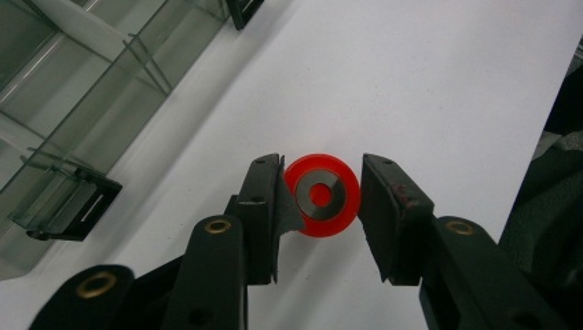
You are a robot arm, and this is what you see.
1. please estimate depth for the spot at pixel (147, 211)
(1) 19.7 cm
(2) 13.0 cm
2
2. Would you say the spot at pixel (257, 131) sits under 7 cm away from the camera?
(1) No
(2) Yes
1
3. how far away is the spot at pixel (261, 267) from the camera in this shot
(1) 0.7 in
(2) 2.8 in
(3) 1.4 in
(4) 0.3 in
2
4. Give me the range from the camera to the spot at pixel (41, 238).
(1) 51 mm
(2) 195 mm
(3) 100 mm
3
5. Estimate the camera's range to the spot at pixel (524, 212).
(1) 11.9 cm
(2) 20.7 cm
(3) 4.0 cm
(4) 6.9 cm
2
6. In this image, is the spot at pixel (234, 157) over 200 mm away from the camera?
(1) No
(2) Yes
1
